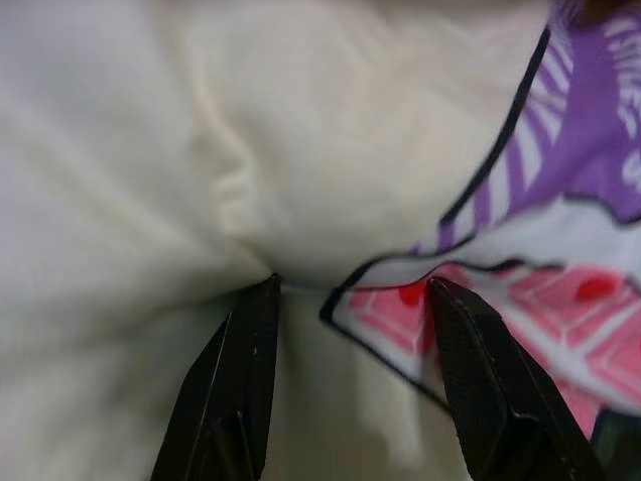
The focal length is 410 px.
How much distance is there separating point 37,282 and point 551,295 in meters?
0.120

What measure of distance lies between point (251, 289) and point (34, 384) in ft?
0.145

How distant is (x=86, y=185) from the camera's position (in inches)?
2.83

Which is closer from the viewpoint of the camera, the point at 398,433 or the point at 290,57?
the point at 290,57

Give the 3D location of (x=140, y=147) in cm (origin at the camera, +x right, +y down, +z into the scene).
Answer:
(-3.3, -1.7, 7.3)

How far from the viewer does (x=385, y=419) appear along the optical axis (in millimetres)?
104

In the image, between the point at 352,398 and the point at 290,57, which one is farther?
the point at 352,398

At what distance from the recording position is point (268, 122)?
7.9 cm

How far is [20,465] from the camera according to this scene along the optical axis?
75 mm

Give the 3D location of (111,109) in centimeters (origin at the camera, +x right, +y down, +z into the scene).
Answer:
(-3.7, -2.3, 7.1)

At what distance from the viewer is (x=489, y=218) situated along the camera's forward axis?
0.098m

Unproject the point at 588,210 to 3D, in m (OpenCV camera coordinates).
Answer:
(0.068, -0.008, 0.102)

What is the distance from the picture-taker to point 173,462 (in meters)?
0.063

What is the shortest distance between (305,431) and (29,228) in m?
0.078

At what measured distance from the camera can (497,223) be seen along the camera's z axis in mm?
100

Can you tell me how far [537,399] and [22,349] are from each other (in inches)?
3.65

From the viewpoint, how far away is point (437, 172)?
0.088 meters

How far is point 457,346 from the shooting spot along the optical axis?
3.66 inches

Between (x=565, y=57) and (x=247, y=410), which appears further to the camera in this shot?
(x=565, y=57)

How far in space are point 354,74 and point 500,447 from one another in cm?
7.7

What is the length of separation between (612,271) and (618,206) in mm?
18
